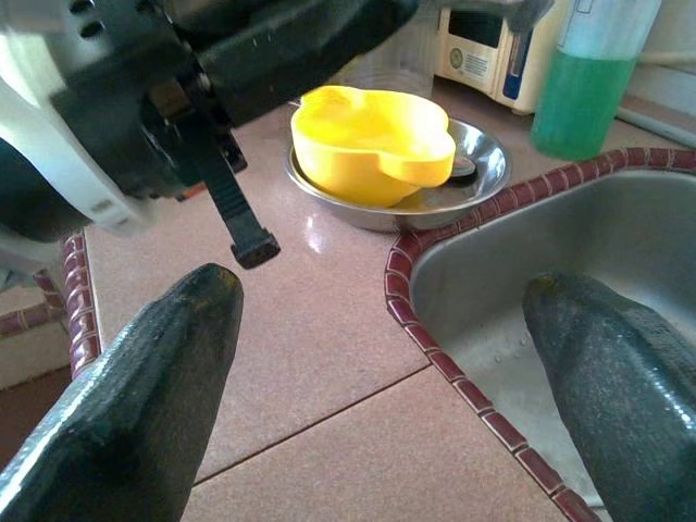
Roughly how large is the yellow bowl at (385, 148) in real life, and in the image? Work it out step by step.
Real size ≈ 10.4 cm
Edge pixels: (294, 140), (453, 155)
Size in the image = sqrt((453 - 294)^2 + (155 - 140)^2) = 160 px
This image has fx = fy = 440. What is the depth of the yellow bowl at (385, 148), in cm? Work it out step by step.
Depth = focal length * real size / size in the image = 440 * 10.4 / 160 = 28.6 cm
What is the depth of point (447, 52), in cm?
45.2
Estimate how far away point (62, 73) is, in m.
0.101
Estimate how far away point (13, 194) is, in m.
0.111
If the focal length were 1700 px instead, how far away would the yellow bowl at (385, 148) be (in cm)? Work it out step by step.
Depth = focal length * real size / size in the image = 1700 * 10.4 / 160 = 110.5 cm
